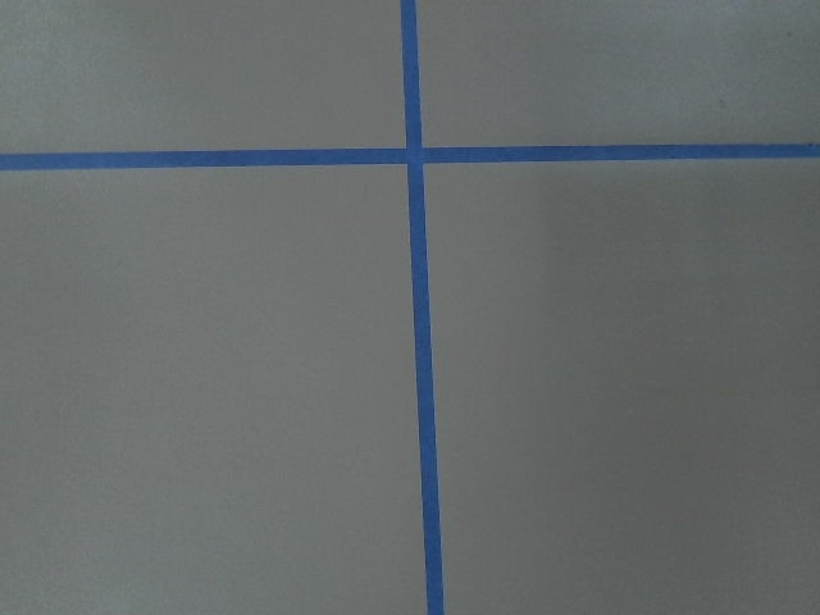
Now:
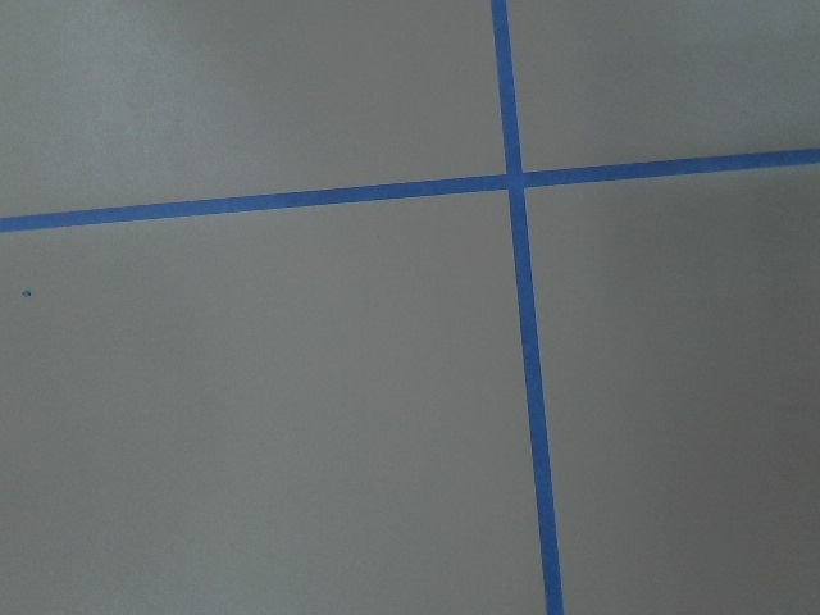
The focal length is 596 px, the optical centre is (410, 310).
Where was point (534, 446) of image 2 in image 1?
[421, 425]
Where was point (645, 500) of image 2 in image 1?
[525, 479]
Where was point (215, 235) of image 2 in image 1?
[89, 192]
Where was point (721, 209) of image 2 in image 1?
[612, 198]
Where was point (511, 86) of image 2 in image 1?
[415, 57]
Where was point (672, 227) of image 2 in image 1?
[564, 213]
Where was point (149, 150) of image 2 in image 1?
[15, 93]
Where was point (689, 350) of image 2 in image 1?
[574, 334]
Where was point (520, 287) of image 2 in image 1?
[415, 265]
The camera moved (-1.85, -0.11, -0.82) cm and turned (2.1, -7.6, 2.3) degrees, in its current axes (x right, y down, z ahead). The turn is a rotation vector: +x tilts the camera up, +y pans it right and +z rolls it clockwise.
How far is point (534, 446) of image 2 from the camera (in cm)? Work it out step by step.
In image 1: (421, 425)
Lens distortion: small
Corrected for the turn = (421, 425) rotated by (-2.1, 7.6, -2.3) degrees = (506, 447)
Disparity in x = 506 − 534 = -28 px
Pixels from centre = 506 − 410 = 96 px
Depth = (focal length × move right − pixels from centre × move ahead) ÷ disparity = (596 × (-1.85) − 96 × (-0.82)) ÷ (-28) = (-1102.6 − (-78.72)) ÷ (-28) = -1023.88 ÷ (-28) = 36.6 cm
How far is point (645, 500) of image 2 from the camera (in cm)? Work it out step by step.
In image 1: (525, 479)
Lens distortion: small
Corrected for the turn = (525, 479) rotated by (-2.1, 7.6, -2.3) degrees = (619, 503)
Disparity in x = 619 − 645 = -26 px
Pixels from centre = 619 − 410 = 209 px
Depth = (focal length × move right − pixels from centre × move ahead) ÷ disparity = (596 × (-1.85) − 209 × (-0.82)) ÷ (-26) = (-1102.6 − (-171.38)) ÷ (-26) = -931.22 ÷ (-26) = 35.8 cm
